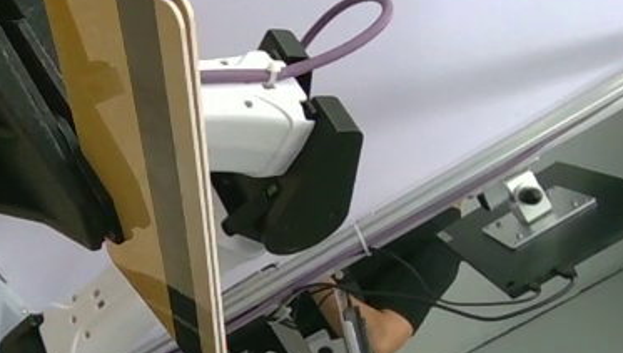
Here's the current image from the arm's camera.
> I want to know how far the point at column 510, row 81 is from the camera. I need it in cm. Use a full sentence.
The depth at the point at column 510, row 81 is 96.3 cm.
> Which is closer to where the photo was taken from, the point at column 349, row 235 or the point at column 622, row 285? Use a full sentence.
Between the point at column 349, row 235 and the point at column 622, row 285, the one closer to the camera is the point at column 349, row 235.
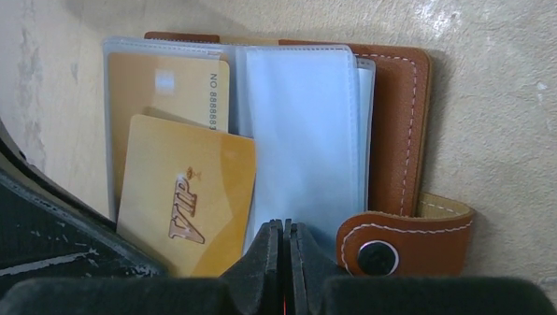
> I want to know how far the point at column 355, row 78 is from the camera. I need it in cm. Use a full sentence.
The depth at the point at column 355, row 78 is 11.5 cm.
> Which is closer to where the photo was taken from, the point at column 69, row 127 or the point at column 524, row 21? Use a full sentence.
Between the point at column 69, row 127 and the point at column 524, row 21, the one closer to the camera is the point at column 524, row 21.
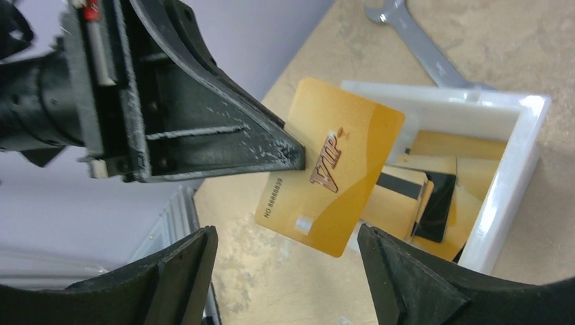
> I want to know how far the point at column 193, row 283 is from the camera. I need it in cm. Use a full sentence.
The depth at the point at column 193, row 283 is 9.8 cm.
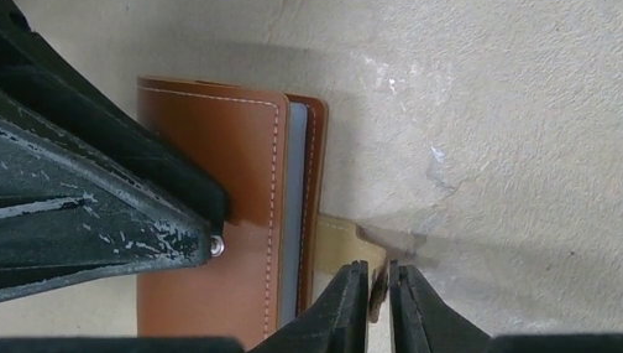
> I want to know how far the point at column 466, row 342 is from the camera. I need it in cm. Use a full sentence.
The depth at the point at column 466, row 342 is 8.0 cm.
